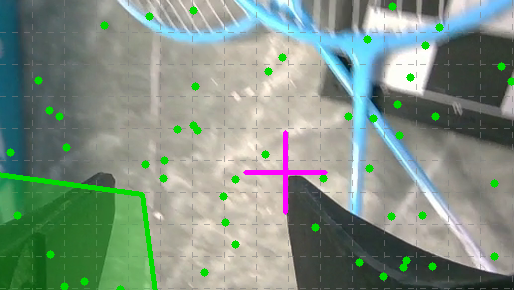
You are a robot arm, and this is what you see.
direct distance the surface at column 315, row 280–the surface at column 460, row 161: 6.7 in
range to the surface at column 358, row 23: 9.1 in
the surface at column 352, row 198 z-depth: 9.6 in
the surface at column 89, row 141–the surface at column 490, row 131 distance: 11.5 in
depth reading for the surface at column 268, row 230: 11.9 in
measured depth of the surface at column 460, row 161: 9.6 in
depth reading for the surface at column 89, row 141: 14.2 in
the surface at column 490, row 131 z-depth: 8.6 in
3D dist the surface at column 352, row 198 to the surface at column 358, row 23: 3.7 in
